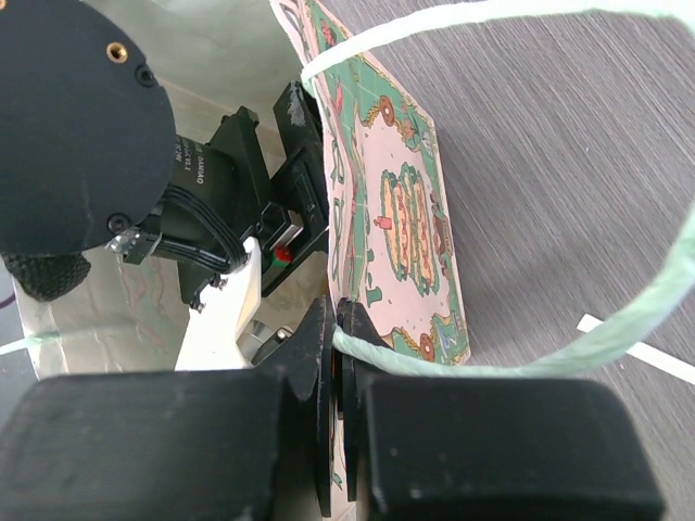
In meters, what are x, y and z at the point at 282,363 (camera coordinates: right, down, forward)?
(-0.014, 0.022, 0.089)

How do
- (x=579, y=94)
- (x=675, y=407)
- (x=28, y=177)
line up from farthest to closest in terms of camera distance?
(x=579, y=94)
(x=675, y=407)
(x=28, y=177)

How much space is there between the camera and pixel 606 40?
345 mm

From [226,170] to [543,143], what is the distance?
0.908 feet

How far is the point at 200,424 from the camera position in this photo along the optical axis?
33 mm

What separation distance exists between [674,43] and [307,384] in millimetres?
412

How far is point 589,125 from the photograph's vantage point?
34.6cm

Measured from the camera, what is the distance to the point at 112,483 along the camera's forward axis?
0.097ft

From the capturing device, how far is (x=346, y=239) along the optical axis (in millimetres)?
154

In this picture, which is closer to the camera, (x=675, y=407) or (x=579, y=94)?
(x=675, y=407)

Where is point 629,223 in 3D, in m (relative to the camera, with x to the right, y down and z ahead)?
(0.221, -0.029, 0.332)

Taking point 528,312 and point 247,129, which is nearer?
point 247,129

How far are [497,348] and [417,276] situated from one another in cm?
15.5

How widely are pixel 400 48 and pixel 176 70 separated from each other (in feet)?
0.774

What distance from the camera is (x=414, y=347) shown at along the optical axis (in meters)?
0.221

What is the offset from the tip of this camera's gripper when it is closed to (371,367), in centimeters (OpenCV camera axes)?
(0.8, 0.4, -6.1)

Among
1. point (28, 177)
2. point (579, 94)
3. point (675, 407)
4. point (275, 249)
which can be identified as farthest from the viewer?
point (579, 94)

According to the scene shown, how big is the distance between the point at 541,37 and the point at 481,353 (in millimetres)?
276

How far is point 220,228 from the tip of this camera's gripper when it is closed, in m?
0.074

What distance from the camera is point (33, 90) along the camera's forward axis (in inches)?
4.54

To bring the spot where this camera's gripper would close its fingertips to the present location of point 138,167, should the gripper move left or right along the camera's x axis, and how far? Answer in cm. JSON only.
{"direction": "left", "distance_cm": 6.6}

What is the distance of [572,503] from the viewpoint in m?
0.029

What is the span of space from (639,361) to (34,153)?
39.0 centimetres

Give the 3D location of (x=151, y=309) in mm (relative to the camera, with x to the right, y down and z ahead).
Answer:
(-119, 30, 256)

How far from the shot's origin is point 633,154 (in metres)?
0.334

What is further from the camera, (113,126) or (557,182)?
(557,182)

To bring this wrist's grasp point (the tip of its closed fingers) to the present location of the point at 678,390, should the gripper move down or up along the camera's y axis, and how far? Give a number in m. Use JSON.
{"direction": "down", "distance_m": 0.080}
